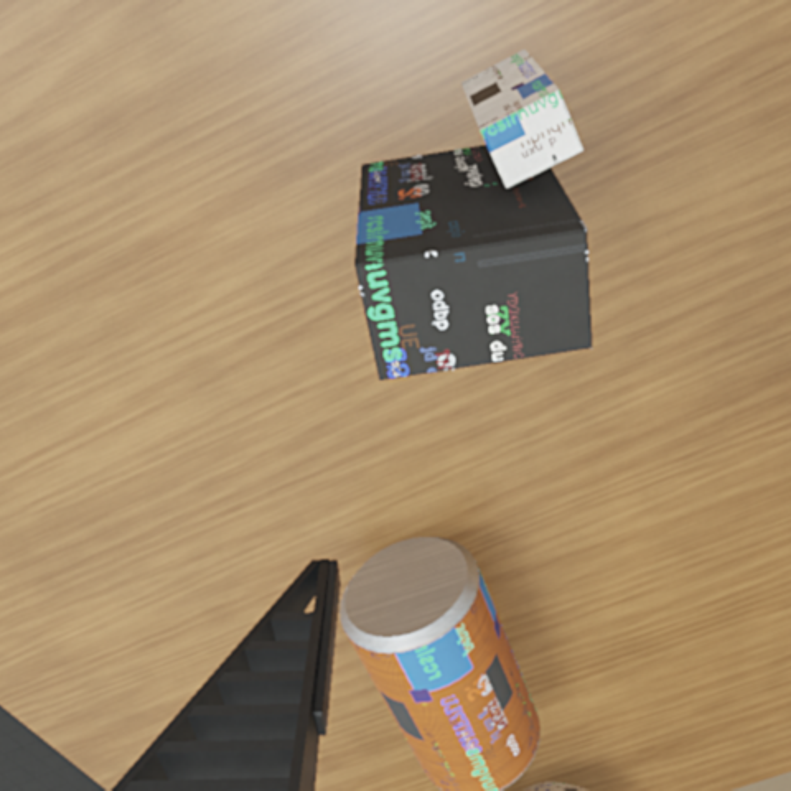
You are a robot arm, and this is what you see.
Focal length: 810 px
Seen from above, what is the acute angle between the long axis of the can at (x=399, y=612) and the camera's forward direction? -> ~18 degrees
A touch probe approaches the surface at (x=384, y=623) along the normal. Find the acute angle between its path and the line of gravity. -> ~90 degrees
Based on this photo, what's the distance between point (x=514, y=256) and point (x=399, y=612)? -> ~191 millimeters
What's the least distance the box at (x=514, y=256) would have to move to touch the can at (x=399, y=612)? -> ~137 millimeters
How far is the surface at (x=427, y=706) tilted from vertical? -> ~81 degrees
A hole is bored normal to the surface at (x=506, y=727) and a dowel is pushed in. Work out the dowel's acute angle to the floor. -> ~49 degrees
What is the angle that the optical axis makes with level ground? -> ~58 degrees
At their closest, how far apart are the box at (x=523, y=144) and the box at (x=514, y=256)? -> ~5 millimeters
